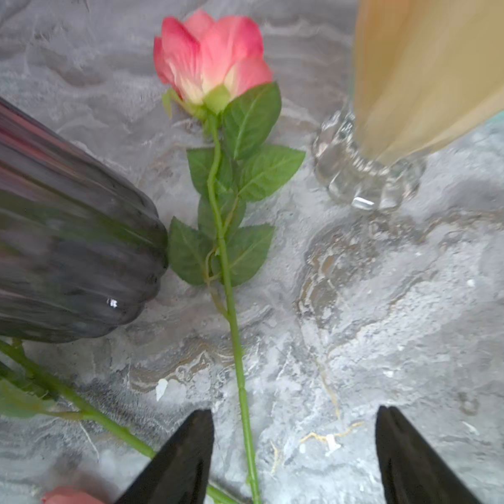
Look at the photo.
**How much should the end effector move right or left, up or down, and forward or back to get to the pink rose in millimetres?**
The pink rose is 51 mm left, 111 mm up and 144 mm forward.

